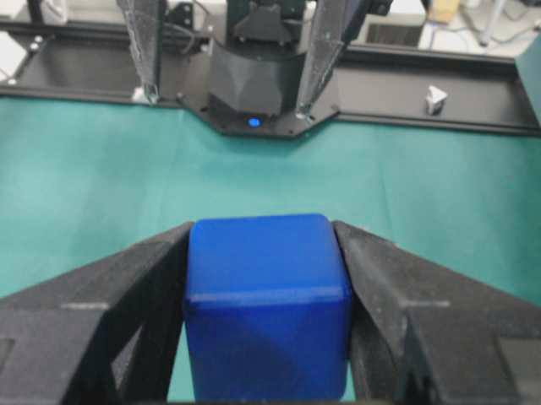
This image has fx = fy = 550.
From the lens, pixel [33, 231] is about 0.513 m away.
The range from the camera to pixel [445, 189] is 0.587 m.
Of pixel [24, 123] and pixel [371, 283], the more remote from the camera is pixel [24, 123].
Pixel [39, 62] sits 0.666 m from the camera.
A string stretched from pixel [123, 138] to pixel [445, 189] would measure 0.351 m.
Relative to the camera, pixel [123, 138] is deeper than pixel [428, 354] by 0.521 m.
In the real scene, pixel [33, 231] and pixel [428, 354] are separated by 0.495 m, point to point.
